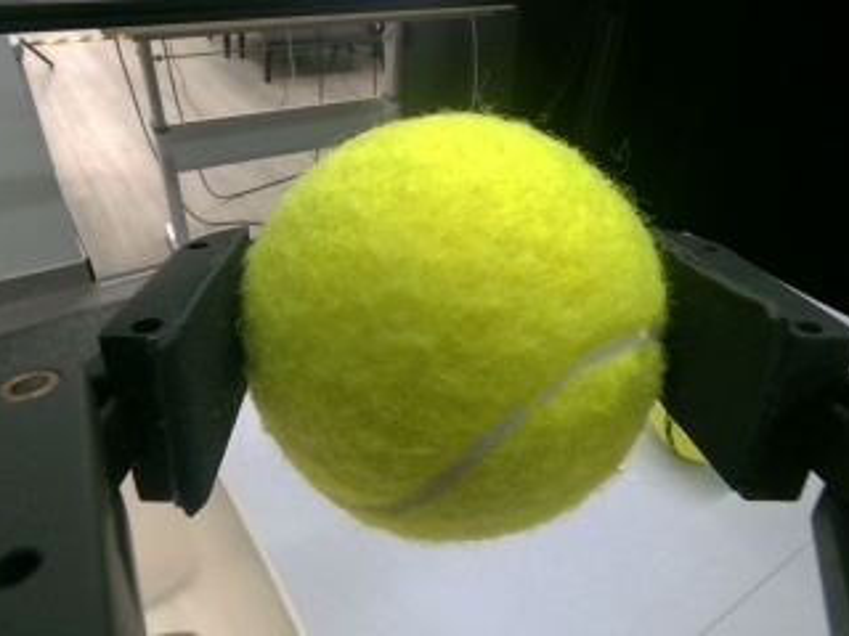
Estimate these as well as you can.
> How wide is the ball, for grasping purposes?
Roughly 68 mm
